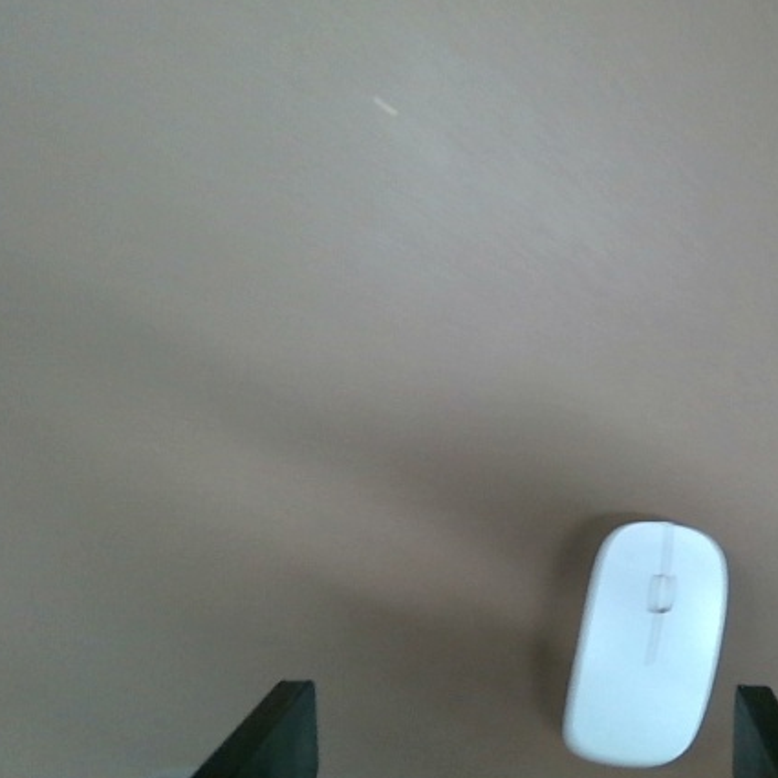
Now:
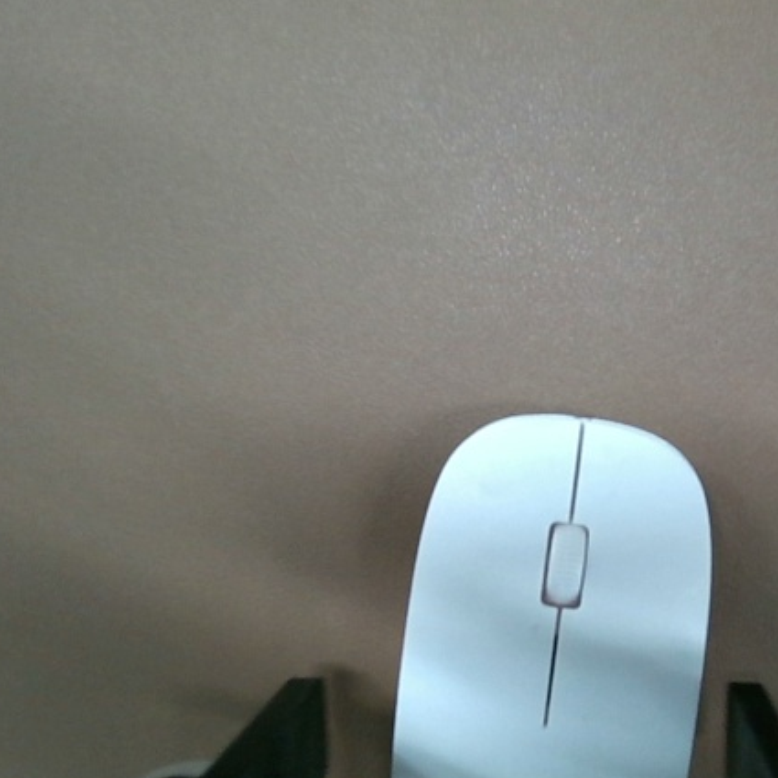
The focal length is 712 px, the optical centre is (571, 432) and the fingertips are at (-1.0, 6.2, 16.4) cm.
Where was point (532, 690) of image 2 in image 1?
[640, 649]
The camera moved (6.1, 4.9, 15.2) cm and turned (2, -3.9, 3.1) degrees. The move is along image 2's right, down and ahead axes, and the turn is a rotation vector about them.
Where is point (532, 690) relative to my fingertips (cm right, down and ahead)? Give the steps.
In image 1: (640, 649)
Lens distortion: small
Corrected for the turn = (640, 649) rotated by (-2, 3.9, -3.1) degrees = (703, 673)
Disparity in x = 703 - 532 = 171 px
Pixels from centre = 703 - 571 = 132 px
Depth = (focal length * move right - pixels from centre * move ahead) / disparity = (712 * 6.1 - 132 * 15.2) / 171 = (4343.2 - 2006.4) / 171 = 2336.8 / 171 = 13.7 cm
Right of the camera = (x - centre x) * depth / focal length = (532 - 571) * 13.7 / 712 = -0.8 cm
Down from the camera = (y - centre y) * depth / focal length = (690 - 432) * 13.7 / 712 = 5.0 cm
From the fingertips = (right, down, depth) - fingertips = (-0.8, 5.0, 13.7) - (-1.0, 6.2, 16.4) = (0.2, -1.2, -2.7) cm
Between the fingers? maybe
